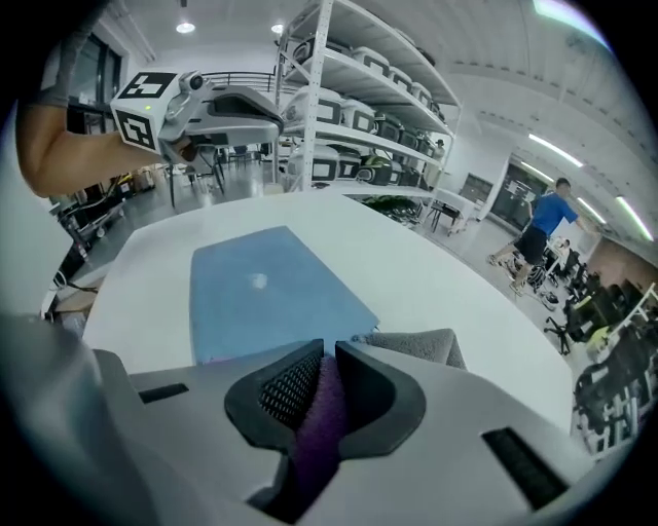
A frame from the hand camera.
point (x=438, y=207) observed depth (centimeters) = 204.6
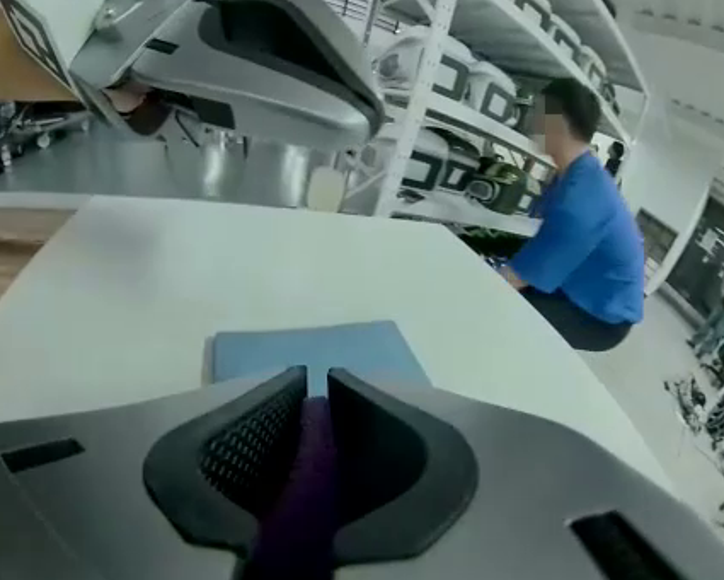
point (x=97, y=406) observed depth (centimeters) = 9.8
